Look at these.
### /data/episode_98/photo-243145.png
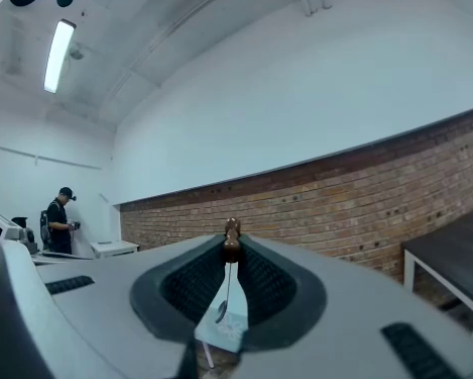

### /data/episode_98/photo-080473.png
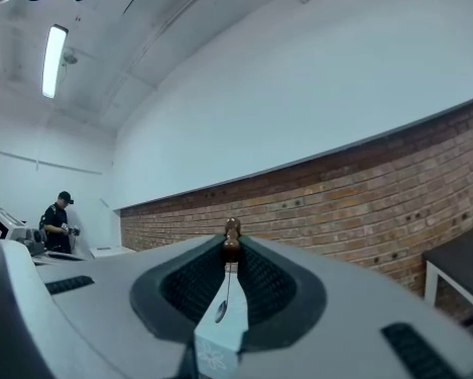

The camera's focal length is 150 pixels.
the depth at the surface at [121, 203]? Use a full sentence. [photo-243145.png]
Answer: The photo places the surface at [121, 203] at a depth of 2.192 m.
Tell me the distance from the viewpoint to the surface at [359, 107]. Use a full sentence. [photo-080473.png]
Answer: The estimated depth of the surface at [359, 107] from the camera is 0.578 m.
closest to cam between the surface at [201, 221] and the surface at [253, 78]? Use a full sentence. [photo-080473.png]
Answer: Between the surface at [253, 78] and the surface at [201, 221], the nearer to the camera turns out to be the surface at [253, 78].
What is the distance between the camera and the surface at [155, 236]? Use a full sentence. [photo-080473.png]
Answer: The surface at [155, 236] lies at roughly 1.707 m from the camera.
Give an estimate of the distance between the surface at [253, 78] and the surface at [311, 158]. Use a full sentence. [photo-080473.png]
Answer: The real-world distance between the surface at [253, 78] and the surface at [311, 158] is approximately 0.706 m.
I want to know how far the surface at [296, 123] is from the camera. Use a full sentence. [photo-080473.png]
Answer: The range from the camera to the surface at [296, 123] is 0.762 m.
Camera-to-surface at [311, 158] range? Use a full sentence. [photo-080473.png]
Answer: The depth of the surface at [311, 158] is 0.758 m.
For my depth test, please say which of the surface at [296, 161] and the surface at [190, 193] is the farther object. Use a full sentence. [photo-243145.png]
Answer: Between the surface at [296, 161] and the surface at [190, 193], the one lying at greater depth is the surface at [190, 193].
